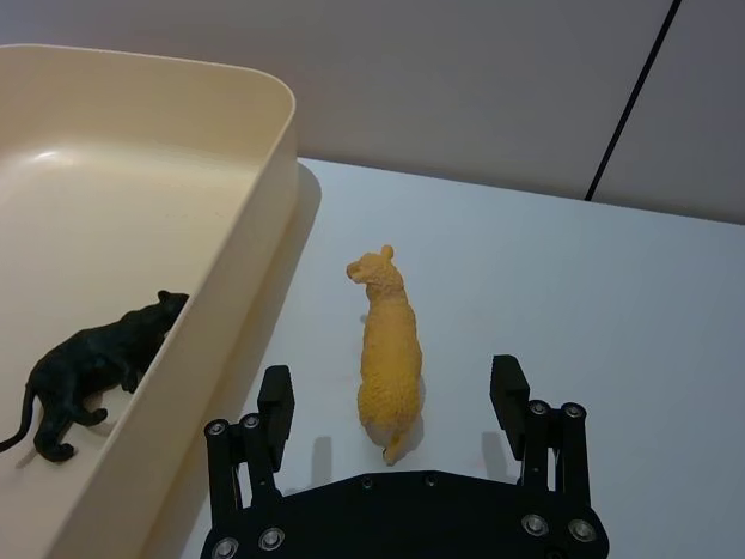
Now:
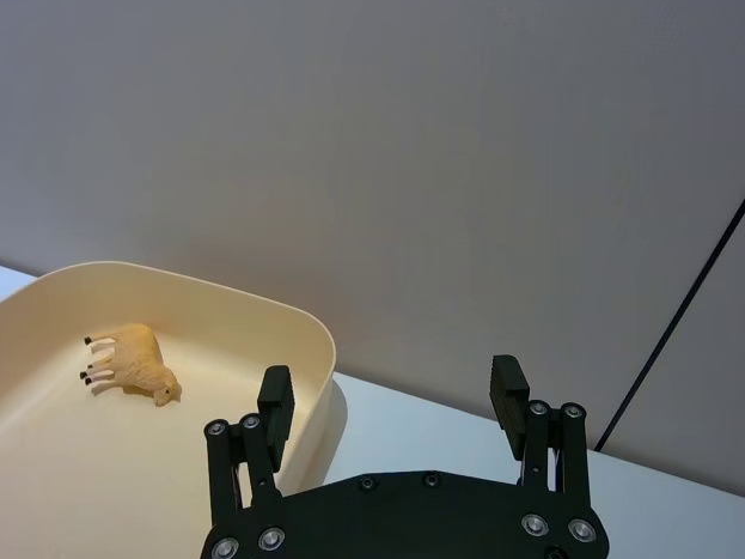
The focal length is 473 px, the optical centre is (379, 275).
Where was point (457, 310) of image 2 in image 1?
[426, 45]
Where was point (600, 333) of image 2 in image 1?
[587, 42]
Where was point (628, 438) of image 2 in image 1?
[615, 185]
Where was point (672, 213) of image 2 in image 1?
out of view
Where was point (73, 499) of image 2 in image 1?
[38, 292]
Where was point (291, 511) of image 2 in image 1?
on the gripper
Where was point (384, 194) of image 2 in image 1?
out of view
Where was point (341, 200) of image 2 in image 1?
out of view
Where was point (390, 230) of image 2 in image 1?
out of view
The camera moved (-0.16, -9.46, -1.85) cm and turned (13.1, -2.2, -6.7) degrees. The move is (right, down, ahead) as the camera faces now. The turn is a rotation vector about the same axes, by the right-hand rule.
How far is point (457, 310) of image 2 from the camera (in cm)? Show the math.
Match in image 1: (426, 45)
Lens distortion: small
With the camera's turn undone = (426, 45) rotated by (-13.1, 2.2, 6.7) degrees = (459, 174)
Parallax in y = 174 - 310 = -136 px
Pixels from centre = 174 - 275 = -101 px
Depth = (focal length * move down - pixels from centre * move ahead) / parallax = (473 * (-9.46) - (-101) * (-1.85)) / (-136) = (-4474.58 - 186.85) / (-136) = -4661.43 / (-136) = 34.3 cm
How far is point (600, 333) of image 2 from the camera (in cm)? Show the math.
Match in image 1: (587, 42)
Lens distortion: small
With the camera's turn undone = (587, 42) rotated by (-13.1, 2.2, 6.7) degrees = (611, 186)
Parallax in y = 186 - 333 = -147 px
Pixels from centre = 186 - 275 = -89 px
Depth = (focal length * move down - pixels from centre * move ahead) / parallax = (473 * (-9.46) - (-89) * (-1.85)) / (-147) = (-4474.58 - 164.65) / (-147) = -4639.23 / (-147) = 31.6 cm
